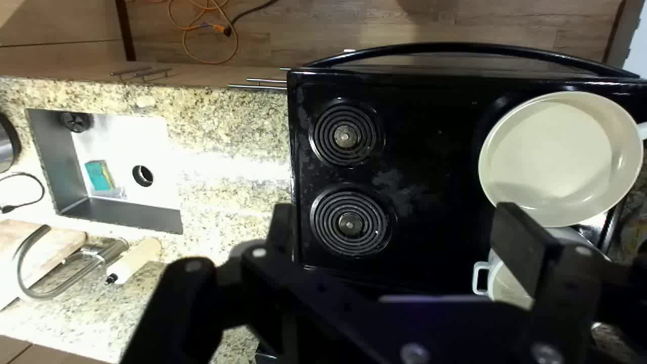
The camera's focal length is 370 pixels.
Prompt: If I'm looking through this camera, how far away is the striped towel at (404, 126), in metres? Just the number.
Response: not in the image

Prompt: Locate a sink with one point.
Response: (122, 162)

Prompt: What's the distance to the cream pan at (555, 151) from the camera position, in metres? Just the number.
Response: 0.75

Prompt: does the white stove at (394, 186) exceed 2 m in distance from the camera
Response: not visible

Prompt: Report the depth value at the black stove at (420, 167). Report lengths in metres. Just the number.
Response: 0.84

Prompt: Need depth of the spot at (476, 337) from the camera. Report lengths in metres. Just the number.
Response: 0.08

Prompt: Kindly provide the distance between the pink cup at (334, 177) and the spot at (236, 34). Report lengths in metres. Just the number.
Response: pink cup not visible

